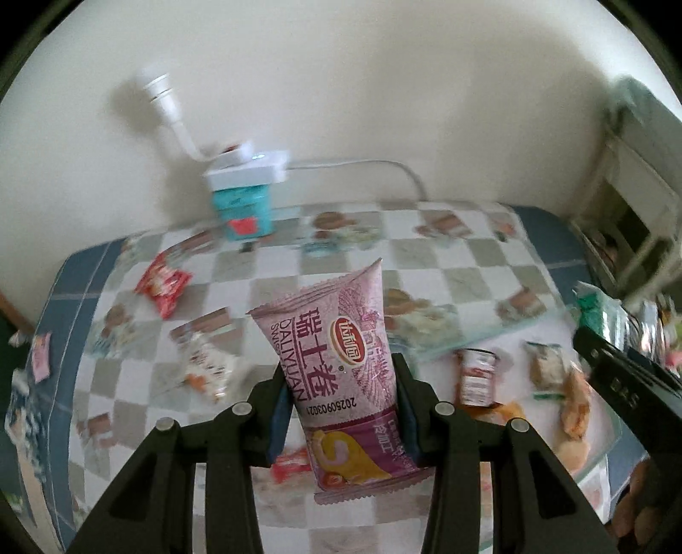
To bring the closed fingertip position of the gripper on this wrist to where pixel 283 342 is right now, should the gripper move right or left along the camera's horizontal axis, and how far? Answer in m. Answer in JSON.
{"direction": "left", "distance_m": 0.021}

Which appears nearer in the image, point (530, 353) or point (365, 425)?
point (365, 425)

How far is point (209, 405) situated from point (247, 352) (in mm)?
79

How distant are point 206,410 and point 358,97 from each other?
0.45 m

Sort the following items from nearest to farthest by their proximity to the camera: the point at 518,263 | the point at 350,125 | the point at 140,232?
the point at 350,125, the point at 518,263, the point at 140,232

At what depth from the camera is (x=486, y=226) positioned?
0.41 metres

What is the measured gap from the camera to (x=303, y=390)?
0.09m

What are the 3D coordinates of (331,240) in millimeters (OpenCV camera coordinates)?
(-13, -78, 391)

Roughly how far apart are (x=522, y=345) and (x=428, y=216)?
0.26 metres

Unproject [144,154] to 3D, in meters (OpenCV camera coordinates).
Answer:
(-0.326, -0.231, 0.300)

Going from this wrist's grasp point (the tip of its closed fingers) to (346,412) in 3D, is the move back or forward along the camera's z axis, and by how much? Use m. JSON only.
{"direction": "back", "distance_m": 0.045}

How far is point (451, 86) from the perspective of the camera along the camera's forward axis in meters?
0.27

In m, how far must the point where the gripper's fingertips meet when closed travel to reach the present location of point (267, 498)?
0.20

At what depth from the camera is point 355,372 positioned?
0.09 metres

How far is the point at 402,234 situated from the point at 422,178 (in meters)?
0.12

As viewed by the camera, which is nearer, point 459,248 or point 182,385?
point 182,385

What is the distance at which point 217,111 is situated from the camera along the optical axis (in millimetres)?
278

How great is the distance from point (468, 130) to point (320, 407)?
0.46 m

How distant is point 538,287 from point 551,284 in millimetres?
39

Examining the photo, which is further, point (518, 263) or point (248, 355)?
point (518, 263)

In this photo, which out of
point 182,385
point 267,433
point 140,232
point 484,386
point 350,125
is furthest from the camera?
point 140,232

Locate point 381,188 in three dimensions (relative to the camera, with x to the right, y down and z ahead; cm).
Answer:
(7.2, -18.1, 42.8)

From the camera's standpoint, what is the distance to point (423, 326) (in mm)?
307

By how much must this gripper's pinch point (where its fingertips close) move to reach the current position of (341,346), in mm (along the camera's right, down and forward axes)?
(1, -16, -39)

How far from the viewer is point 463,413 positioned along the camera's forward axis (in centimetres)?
7.2

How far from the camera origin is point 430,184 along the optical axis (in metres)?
0.43

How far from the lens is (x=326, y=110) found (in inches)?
12.05
